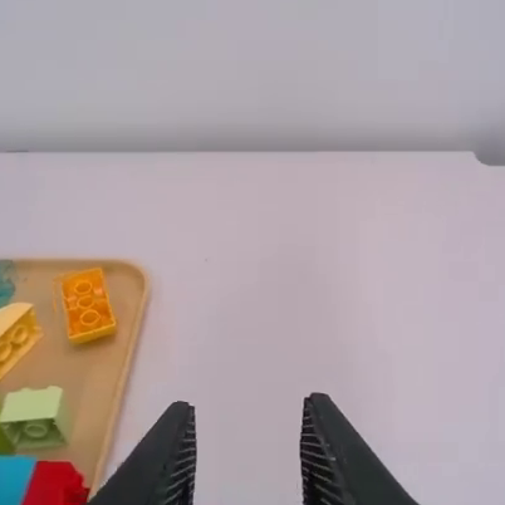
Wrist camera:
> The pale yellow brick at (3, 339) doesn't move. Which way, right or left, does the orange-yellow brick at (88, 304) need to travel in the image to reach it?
Left
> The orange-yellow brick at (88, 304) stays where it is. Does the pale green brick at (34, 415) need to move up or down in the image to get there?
Up
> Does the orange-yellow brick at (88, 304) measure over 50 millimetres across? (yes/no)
No
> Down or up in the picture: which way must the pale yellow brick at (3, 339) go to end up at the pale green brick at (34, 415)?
Down
